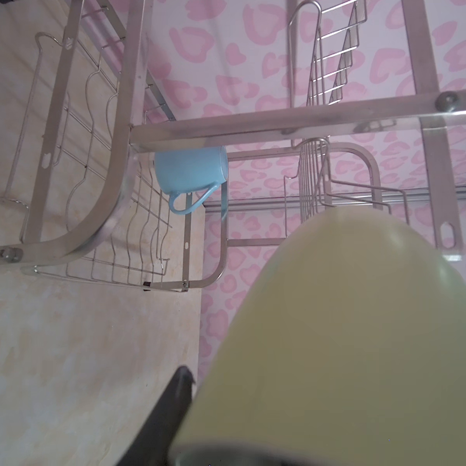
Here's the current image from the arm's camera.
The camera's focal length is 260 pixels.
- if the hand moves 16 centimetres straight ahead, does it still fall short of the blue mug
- Yes.
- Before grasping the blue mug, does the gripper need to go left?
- Yes.
